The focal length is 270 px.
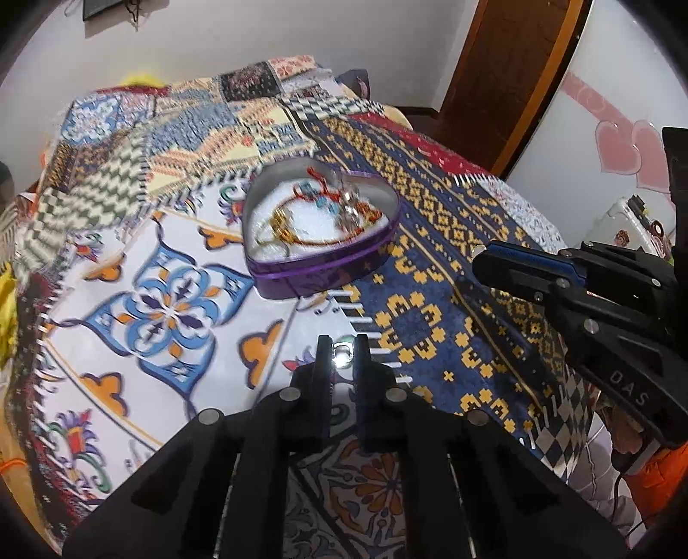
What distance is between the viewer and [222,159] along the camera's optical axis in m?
0.21

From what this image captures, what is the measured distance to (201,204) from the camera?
18.4 cm

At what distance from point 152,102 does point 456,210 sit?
574 millimetres

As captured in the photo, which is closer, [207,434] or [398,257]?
[207,434]

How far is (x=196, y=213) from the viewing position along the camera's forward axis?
7.07 inches

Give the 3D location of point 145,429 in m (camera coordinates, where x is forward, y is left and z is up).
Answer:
(0.076, 0.087, -0.067)

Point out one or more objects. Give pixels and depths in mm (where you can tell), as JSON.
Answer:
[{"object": "purple heart-shaped tin", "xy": [326, 275], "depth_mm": 145}, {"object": "wooden door", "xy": [507, 73]}, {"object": "silver ring", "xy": [342, 355]}]

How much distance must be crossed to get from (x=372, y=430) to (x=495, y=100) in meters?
2.00

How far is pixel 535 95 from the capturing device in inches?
25.46

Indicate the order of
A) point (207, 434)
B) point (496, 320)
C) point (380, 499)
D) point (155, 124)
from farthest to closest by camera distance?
point (155, 124), point (496, 320), point (380, 499), point (207, 434)

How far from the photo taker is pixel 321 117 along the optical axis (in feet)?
0.91

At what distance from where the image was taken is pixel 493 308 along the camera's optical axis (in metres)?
0.15

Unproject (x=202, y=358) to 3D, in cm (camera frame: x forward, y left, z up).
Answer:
(12.0, 7.5, -4.2)

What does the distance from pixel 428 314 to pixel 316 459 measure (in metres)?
0.10

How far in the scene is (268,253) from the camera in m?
0.14

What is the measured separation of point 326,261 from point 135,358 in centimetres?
11.8

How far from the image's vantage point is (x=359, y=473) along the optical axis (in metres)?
0.10

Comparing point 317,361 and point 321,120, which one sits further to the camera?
point 321,120
